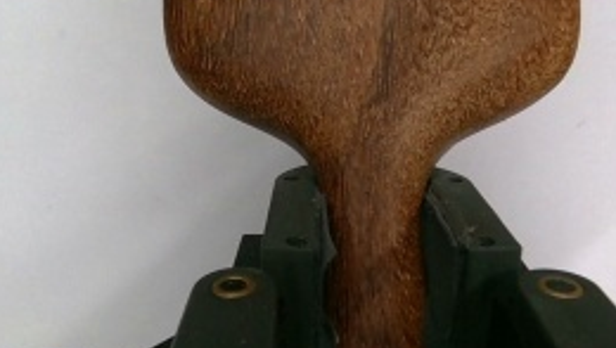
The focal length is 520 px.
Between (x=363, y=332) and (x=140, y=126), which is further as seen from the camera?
(x=140, y=126)

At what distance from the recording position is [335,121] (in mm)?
84

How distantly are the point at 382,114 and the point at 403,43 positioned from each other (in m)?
0.012

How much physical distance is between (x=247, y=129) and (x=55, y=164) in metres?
0.071

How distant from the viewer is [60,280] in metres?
0.176

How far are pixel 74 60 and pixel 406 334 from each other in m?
0.184

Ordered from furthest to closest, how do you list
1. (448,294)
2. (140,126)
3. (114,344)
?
(140,126), (114,344), (448,294)

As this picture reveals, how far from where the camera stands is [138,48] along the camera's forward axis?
0.214 meters

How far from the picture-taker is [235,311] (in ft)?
0.215

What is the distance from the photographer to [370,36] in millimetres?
85

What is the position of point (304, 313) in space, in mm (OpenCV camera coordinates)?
(0, 20, 73)

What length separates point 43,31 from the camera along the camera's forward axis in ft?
0.713

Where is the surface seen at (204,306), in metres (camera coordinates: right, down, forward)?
(-0.013, 0.017, 0.067)

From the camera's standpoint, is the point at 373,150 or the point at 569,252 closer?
the point at 373,150

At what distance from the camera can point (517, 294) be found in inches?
2.63

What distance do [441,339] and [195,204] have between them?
128 mm

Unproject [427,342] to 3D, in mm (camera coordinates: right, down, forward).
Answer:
(19, 27, 80)

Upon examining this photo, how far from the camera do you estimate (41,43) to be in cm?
21.5

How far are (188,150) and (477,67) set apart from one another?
13.2cm

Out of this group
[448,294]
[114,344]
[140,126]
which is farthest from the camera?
[140,126]

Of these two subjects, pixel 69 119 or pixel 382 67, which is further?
pixel 69 119

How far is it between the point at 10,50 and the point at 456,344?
0.693 ft

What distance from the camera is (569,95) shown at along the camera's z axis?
0.673 ft
